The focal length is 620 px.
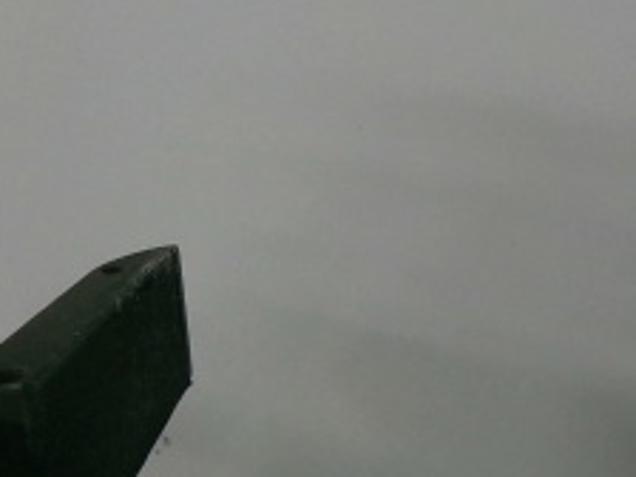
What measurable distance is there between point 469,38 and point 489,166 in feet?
0.15

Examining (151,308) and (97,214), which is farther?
(97,214)

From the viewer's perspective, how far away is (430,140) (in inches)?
6.09

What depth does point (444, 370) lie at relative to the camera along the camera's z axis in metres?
0.12

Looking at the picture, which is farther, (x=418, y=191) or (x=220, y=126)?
(x=220, y=126)

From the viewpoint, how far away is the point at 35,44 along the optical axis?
0.20 m

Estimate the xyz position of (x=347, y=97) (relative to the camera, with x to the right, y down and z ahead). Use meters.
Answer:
(0.008, -0.038, 0.168)

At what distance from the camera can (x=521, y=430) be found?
0.373 feet

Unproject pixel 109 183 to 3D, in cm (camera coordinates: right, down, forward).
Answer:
(-5.3, -1.4, 16.6)

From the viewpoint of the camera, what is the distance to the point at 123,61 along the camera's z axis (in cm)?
19.1

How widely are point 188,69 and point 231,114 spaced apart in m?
0.02

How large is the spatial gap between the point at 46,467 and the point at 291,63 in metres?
0.14

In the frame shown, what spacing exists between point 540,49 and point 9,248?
147mm

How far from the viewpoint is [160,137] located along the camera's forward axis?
0.17 m

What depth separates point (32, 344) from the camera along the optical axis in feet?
0.23

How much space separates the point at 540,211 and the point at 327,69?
2.90 inches

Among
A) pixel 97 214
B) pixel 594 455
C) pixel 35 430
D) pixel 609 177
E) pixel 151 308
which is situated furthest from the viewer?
pixel 97 214

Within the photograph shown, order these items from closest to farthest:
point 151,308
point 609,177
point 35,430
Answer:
1. point 35,430
2. point 151,308
3. point 609,177

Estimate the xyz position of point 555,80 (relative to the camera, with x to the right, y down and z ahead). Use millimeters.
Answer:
(63, -42, 158)

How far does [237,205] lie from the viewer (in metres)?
0.15

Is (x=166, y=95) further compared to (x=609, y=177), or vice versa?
(x=166, y=95)

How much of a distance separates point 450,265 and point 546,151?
0.131ft

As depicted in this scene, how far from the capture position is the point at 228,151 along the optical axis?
0.17 m
